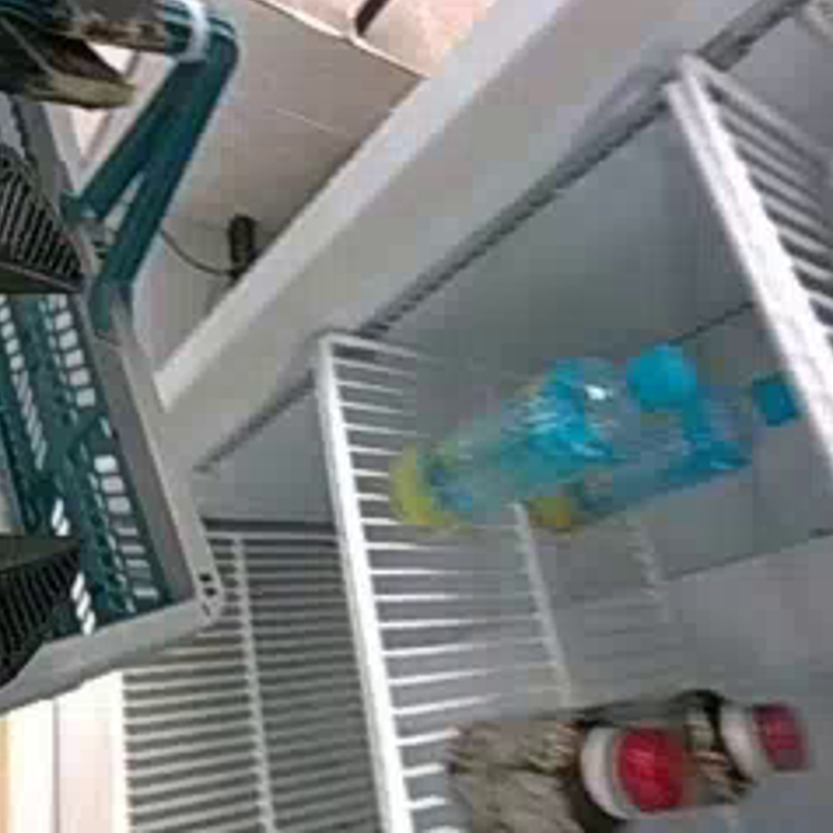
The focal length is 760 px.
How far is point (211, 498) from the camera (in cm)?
88.6
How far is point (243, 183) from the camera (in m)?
1.506
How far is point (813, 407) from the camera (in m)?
0.278
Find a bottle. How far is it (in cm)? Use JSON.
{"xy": [558, 771], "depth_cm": 38.7}
